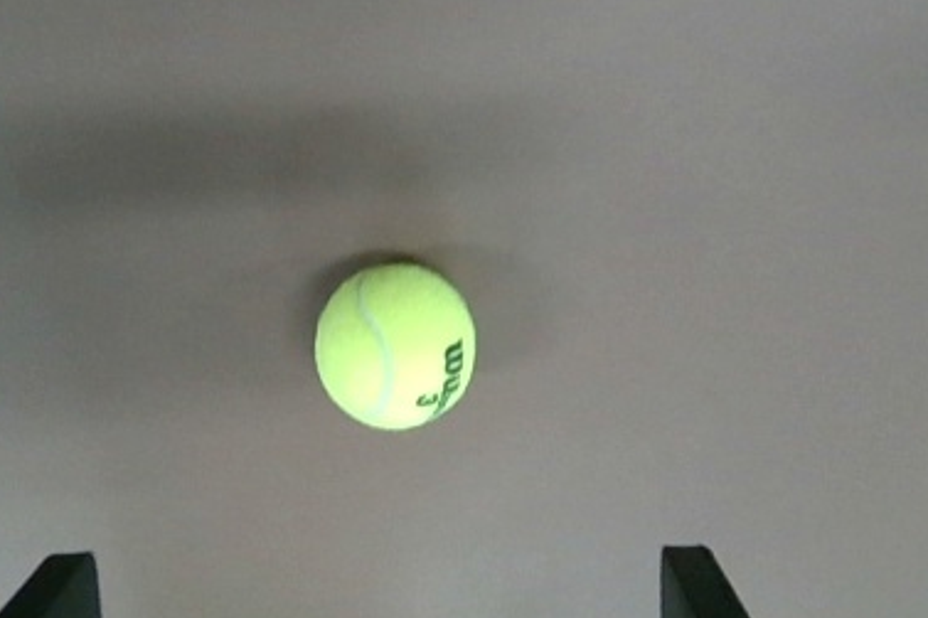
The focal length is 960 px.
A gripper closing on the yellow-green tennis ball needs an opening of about 6.0 centimetres.
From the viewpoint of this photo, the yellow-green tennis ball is 35.4 centimetres away.
